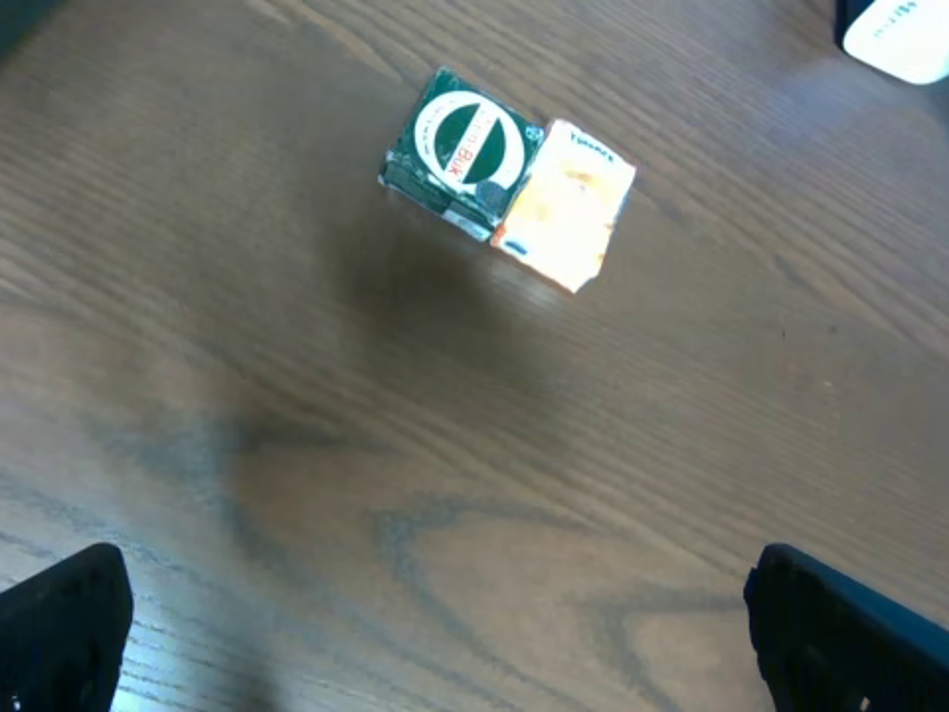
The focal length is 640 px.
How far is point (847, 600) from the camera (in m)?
0.072
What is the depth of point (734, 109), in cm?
40.4
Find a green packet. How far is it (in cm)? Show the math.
Pixel: (465, 147)
Edge pixels: (409, 123), (518, 188)
Apparent size = sqrt((518 - 409)**2 + (188 - 123)**2) = 127 px
Physical size ~ 6.0 cm
Distance = focal length * physical size / apparent size = 640 * 6.0 / 127 = 30.2 cm
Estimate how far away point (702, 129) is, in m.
0.392
